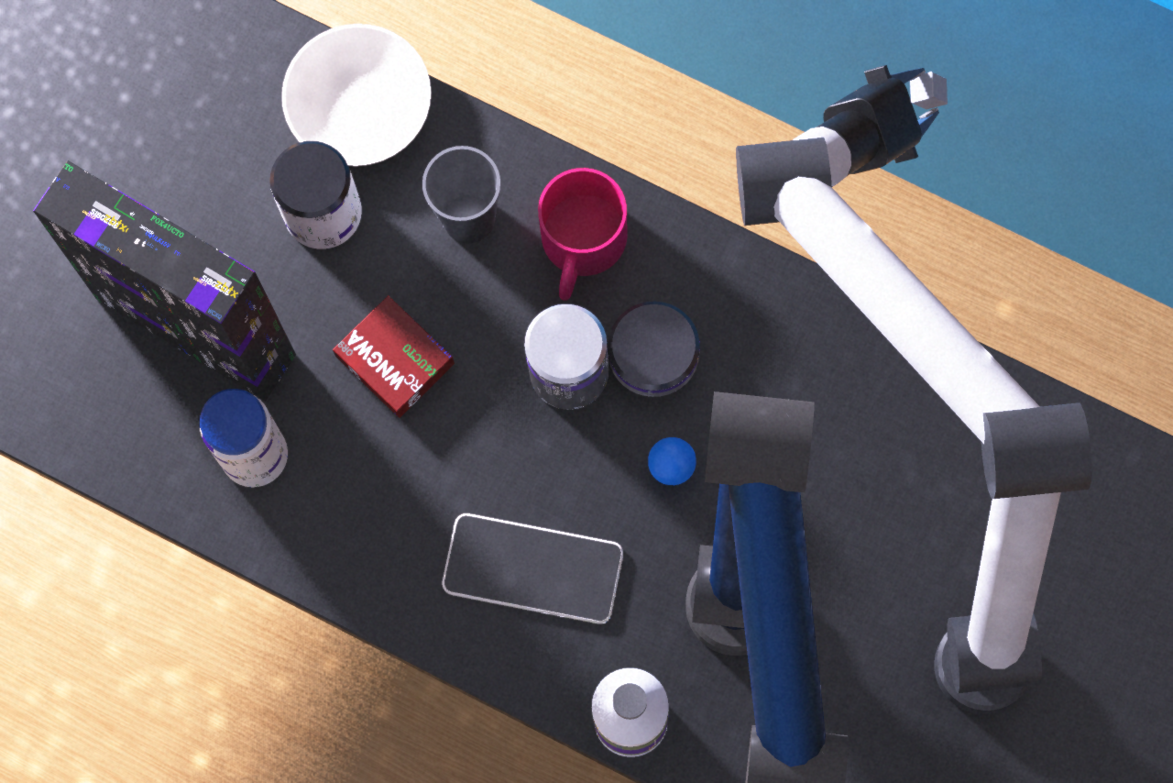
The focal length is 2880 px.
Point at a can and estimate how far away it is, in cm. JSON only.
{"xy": [315, 194], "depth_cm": 262.2}
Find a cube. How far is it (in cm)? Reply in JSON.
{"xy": [928, 91], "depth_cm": 255.6}
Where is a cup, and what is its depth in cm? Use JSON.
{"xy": [463, 192], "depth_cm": 272.2}
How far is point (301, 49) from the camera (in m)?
2.735
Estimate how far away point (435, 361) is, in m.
2.667
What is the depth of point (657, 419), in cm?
267.8
